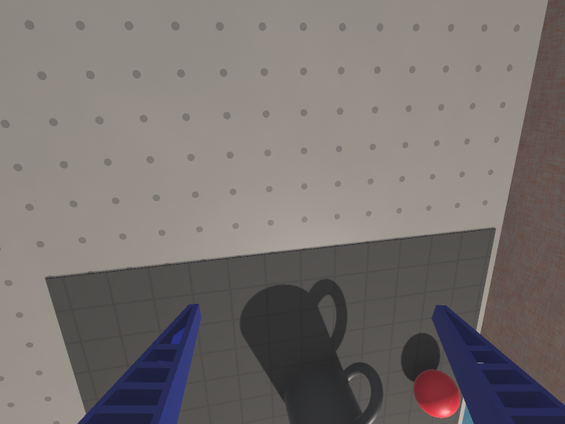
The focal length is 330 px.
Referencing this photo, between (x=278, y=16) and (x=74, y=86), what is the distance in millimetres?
140

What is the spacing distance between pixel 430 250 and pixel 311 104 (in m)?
0.172

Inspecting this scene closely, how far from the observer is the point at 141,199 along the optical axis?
24.2cm

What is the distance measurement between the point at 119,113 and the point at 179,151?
1.75 inches

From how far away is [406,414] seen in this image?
369 mm

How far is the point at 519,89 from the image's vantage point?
0.886ft

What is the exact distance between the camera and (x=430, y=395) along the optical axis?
0.319m

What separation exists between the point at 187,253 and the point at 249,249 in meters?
0.049

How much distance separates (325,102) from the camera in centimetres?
24.4

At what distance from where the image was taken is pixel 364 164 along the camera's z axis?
0.266 meters

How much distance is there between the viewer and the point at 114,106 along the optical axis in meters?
0.220

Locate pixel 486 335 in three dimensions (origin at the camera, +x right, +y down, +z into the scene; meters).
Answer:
(0.494, 0.300, 0.806)

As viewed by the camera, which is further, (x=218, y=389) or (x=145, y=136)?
(x=218, y=389)

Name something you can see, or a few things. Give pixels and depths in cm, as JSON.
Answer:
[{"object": "ball", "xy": [436, 393], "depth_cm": 31.7}, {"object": "mug", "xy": [331, 396], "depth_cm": 28.9}]

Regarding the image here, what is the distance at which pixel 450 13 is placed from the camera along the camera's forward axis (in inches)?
9.48

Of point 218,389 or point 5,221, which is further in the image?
point 218,389

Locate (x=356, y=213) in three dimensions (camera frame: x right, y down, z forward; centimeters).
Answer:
(6.2, 0.2, 27.9)

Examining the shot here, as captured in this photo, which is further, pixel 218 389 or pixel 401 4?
pixel 218 389
